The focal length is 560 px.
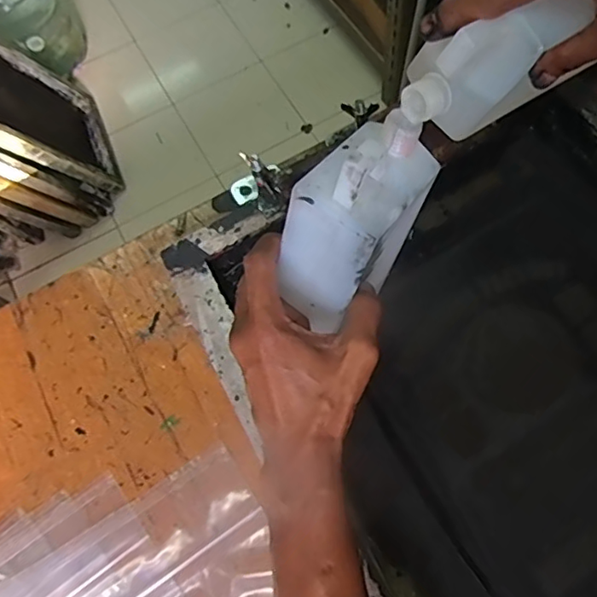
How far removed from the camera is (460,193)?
1.859 ft

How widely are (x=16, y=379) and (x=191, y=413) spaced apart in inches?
6.82

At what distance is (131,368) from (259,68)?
1.240m

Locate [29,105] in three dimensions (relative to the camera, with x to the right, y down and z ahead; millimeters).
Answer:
(-639, -467, 1424)

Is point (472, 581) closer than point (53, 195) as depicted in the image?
Yes

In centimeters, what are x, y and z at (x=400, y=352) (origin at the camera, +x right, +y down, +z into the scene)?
(9.5, 5.0, 50.8)

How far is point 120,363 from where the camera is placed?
22.15 inches

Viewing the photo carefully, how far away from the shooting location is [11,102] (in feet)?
4.467

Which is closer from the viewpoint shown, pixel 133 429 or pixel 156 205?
pixel 133 429

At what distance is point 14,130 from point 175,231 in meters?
0.865

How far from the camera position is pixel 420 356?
50.6 centimetres

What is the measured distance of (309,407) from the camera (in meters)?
0.341

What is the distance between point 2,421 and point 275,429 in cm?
33.5

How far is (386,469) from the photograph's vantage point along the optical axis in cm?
46.7

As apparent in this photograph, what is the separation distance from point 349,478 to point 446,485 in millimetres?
80

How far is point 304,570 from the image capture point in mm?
309

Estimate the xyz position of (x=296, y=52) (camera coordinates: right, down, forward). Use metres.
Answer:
(-0.003, -0.730, 1.646)

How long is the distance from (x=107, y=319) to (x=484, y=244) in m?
0.383

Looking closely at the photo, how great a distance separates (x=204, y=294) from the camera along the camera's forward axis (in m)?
0.527

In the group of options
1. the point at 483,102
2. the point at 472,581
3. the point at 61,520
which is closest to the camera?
the point at 483,102

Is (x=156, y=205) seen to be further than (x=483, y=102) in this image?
Yes

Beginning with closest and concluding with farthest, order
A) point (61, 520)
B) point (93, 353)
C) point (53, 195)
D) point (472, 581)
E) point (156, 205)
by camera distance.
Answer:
point (472, 581), point (61, 520), point (93, 353), point (53, 195), point (156, 205)

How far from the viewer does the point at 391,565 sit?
17.21 inches
